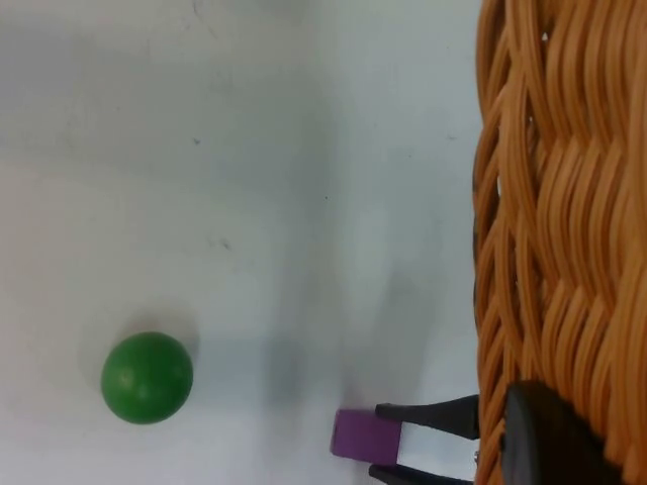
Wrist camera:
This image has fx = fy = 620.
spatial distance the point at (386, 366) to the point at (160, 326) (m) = 0.159
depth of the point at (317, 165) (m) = 0.383
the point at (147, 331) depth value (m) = 0.326
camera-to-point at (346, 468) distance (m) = 0.400
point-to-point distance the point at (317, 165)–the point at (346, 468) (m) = 0.194
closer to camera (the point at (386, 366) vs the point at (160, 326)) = point at (160, 326)
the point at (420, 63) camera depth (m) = 0.428
